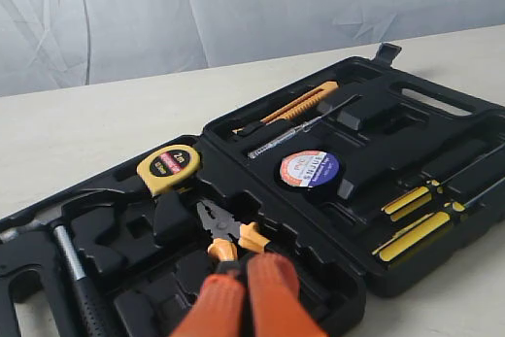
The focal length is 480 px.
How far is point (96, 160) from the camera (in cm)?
55.7
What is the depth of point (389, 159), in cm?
39.0
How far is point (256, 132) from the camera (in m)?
0.47
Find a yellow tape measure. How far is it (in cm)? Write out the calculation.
Position in the image: (174, 162)
Edges: (143, 181), (195, 149)
Apparent span = √((195 − 143)² + (181 − 149)²) = 61 px
Real span ≈ 5.6 cm
Depth = focal length × real span ÷ apparent span = 480 × 5.6 ÷ 61 = 44.1 cm
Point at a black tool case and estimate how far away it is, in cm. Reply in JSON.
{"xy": [393, 142], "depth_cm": 40.9}
